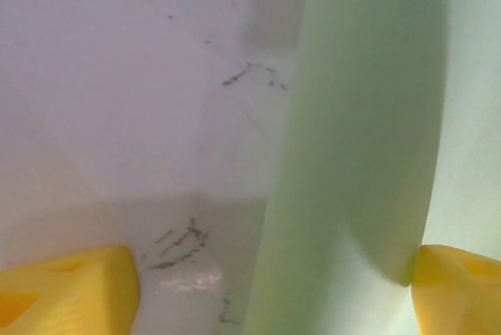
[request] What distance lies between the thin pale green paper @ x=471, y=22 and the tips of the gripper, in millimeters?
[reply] 66 mm
